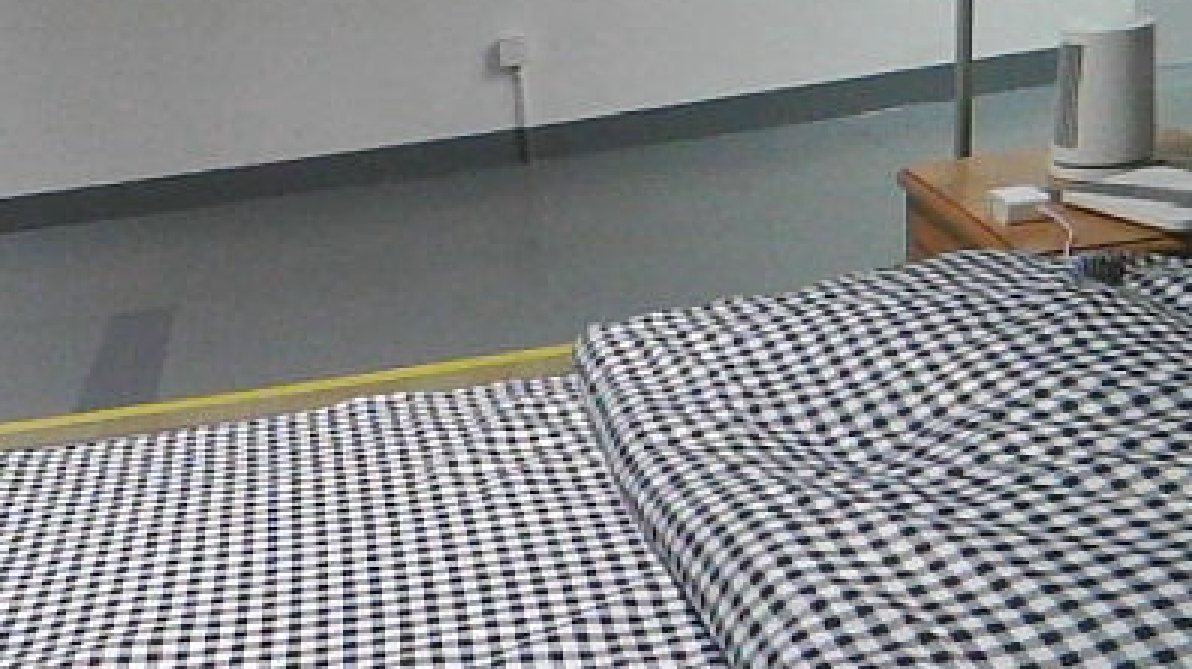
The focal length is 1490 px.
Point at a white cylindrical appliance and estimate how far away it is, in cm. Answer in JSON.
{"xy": [1103, 94], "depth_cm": 189.1}
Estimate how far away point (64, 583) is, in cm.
122.0
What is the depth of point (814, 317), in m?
1.360
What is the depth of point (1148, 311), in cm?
125.0
